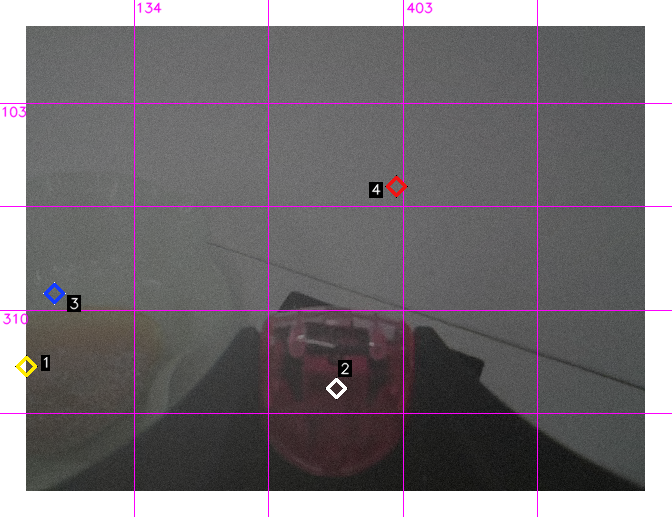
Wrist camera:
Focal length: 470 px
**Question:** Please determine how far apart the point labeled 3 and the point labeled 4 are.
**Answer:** 10 in

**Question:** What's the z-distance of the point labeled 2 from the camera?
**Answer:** 4 in

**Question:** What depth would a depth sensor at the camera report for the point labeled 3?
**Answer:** 12 in

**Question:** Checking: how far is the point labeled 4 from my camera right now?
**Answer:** 14 in

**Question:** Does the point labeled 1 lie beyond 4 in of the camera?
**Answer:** yes

